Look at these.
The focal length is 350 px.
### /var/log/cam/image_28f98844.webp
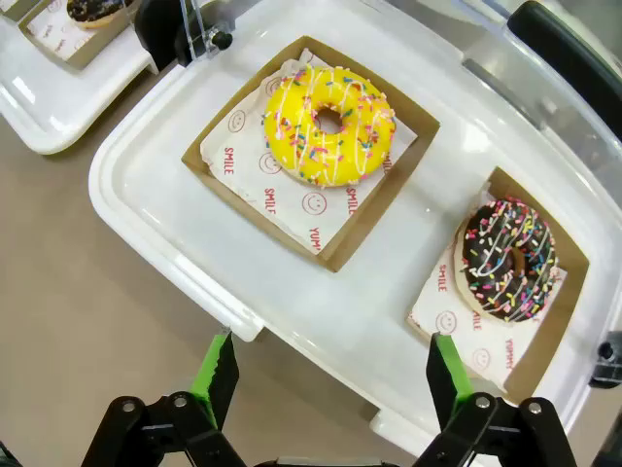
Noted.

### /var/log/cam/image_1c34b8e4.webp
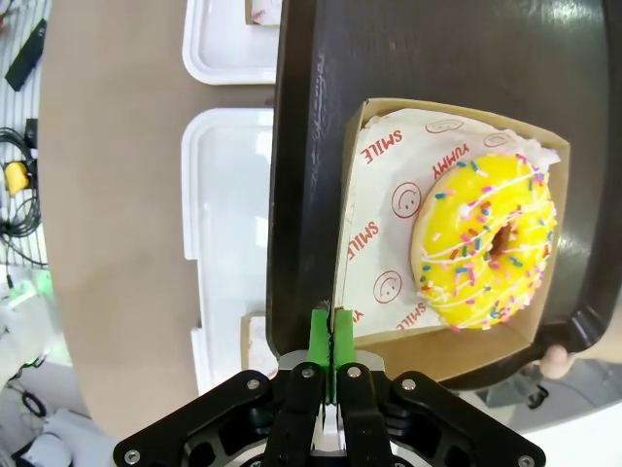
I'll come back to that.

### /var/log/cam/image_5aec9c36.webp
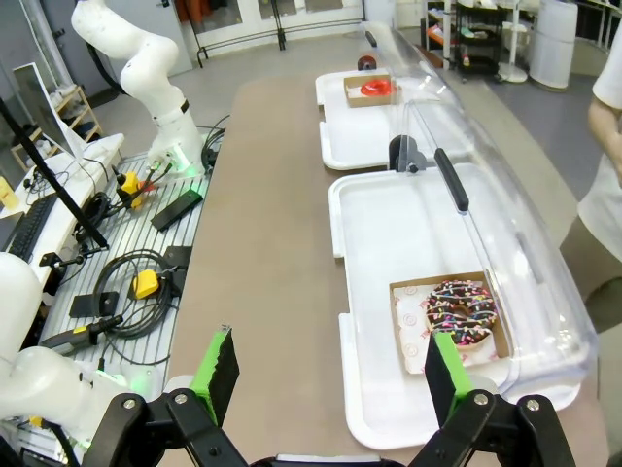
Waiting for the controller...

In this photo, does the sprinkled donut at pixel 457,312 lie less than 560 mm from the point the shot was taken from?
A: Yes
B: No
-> A: Yes
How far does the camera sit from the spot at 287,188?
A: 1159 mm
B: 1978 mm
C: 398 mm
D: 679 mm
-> D: 679 mm
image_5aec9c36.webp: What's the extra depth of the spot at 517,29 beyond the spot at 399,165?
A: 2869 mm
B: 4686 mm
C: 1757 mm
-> C: 1757 mm
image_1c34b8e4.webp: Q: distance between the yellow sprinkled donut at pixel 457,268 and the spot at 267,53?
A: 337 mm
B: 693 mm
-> A: 337 mm
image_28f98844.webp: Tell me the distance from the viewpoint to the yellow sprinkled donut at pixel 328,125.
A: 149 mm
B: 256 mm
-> B: 256 mm
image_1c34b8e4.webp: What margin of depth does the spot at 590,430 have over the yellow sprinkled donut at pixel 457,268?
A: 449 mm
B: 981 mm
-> A: 449 mm
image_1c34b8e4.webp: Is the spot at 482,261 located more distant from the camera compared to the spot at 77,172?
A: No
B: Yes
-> A: No
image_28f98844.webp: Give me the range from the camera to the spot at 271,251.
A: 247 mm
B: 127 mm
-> A: 247 mm
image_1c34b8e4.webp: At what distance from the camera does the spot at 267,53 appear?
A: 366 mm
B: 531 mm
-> A: 366 mm
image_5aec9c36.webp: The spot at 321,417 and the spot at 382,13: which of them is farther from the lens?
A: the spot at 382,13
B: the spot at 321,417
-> A: the spot at 382,13
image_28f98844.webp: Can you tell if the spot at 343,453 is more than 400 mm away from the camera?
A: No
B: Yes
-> A: No
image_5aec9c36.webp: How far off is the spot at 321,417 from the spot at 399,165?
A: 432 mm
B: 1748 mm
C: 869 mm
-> A: 432 mm
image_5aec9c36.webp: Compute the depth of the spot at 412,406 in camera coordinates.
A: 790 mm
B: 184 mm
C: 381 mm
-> C: 381 mm
